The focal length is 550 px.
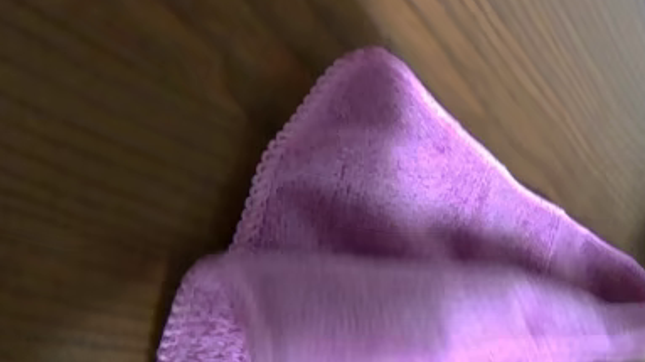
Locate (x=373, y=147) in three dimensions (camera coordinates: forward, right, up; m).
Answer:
(0.163, 0.016, 0.010)

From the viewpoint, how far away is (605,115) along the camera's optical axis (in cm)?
30.8

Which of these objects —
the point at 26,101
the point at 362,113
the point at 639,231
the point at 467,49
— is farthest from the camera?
the point at 639,231

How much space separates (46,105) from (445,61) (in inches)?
5.12

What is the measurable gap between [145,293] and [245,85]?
0.177ft

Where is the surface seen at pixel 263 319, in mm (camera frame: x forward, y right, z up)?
(137, -14, -34)

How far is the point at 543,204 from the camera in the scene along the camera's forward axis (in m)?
0.239

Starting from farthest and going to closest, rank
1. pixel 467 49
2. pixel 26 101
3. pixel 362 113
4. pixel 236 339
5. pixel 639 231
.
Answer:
pixel 639 231
pixel 467 49
pixel 362 113
pixel 236 339
pixel 26 101

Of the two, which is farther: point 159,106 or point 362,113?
point 362,113

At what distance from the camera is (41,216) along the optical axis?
0.364ft

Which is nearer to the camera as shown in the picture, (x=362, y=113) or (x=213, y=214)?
(x=213, y=214)

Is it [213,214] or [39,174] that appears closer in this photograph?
[39,174]

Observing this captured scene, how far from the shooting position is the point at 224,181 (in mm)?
138

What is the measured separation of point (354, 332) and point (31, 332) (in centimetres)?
8.0

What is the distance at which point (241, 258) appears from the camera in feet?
0.447

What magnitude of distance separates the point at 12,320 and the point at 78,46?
0.175ft

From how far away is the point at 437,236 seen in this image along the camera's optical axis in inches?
7.49

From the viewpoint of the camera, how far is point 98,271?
0.391ft

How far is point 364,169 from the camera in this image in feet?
0.532

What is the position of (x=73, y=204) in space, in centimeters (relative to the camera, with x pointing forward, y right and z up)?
(11.5, -4.8, -0.5)

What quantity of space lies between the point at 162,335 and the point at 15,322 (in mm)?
30

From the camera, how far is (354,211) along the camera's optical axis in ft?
0.529

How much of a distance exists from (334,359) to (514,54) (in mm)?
150
